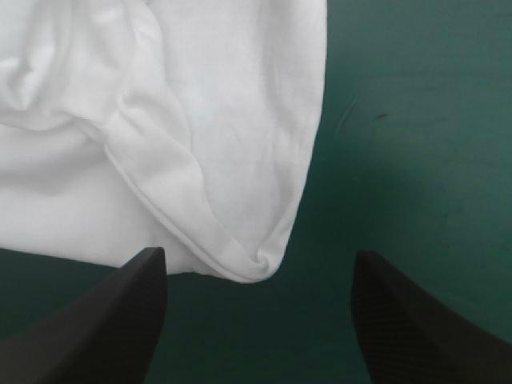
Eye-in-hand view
<question>Going by the picture from the wrist, should the gripper shift up or shift down to point at the T-shirt at x=200, y=104?</question>
<answer>Up, in the image.</answer>
<question>How far do the fingertips need to slide left or right to match up with the T-shirt at x=200, y=104?</question>
<answer>2.2 cm left to line up with the T-shirt at x=200, y=104.</answer>
<question>Along the line the hand is pointing, how far ahead of the fingertips does the T-shirt at x=200, y=104 lie?</question>
<answer>Around 4.6 cm forward.</answer>
